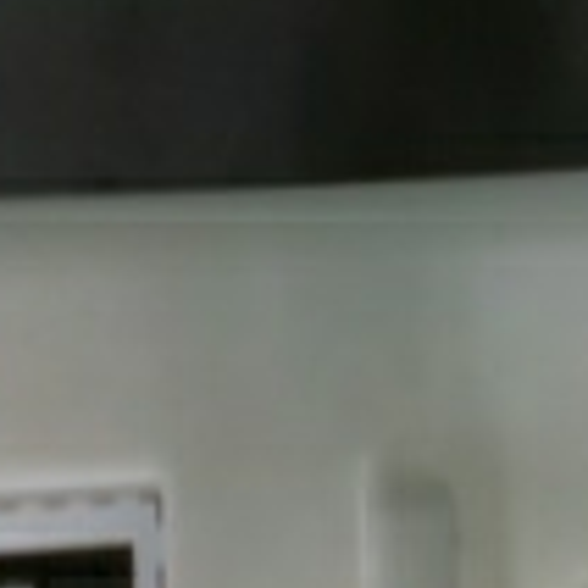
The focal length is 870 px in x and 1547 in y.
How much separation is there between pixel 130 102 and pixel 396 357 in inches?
4.98

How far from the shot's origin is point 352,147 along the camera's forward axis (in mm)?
188

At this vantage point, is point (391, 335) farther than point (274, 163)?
No

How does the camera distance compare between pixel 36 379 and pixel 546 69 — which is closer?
pixel 36 379

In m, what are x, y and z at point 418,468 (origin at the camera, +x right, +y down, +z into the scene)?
(0.012, 0.010, 0.086)

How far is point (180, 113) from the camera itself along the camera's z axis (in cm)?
19.8

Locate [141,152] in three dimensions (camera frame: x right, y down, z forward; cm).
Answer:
(-3.4, -1.8, 20.5)

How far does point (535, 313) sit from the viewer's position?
0.280 feet

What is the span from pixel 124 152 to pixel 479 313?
134 millimetres

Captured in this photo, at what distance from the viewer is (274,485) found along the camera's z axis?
87mm

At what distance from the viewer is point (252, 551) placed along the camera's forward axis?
0.287ft

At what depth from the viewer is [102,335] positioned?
88mm

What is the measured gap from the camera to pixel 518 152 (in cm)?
17.8

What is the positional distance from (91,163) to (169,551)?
13.0cm

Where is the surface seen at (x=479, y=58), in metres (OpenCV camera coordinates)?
(0.037, -0.026, 0.174)

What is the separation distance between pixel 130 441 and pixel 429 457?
0.03m

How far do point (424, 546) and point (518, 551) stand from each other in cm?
1.5

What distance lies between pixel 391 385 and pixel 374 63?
0.10 meters

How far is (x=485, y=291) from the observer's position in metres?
0.09

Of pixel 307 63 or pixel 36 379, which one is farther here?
pixel 307 63

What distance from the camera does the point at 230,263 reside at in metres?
0.09
